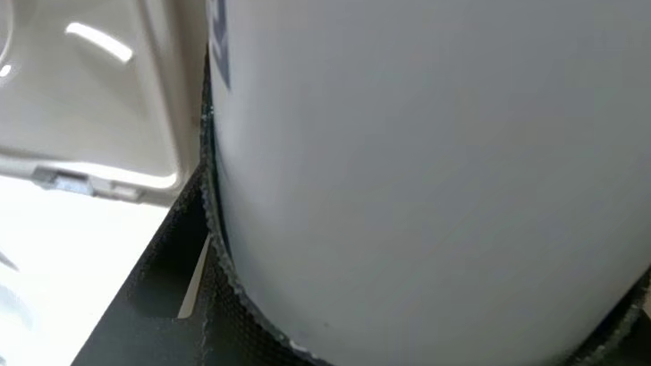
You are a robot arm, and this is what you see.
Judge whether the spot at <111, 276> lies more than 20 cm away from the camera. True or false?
true

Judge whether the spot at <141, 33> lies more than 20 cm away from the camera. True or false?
true

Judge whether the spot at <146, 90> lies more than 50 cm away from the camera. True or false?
false

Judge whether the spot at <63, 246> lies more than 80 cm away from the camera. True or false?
false

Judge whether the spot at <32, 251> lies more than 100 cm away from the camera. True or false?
false

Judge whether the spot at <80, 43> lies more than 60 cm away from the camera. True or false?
false

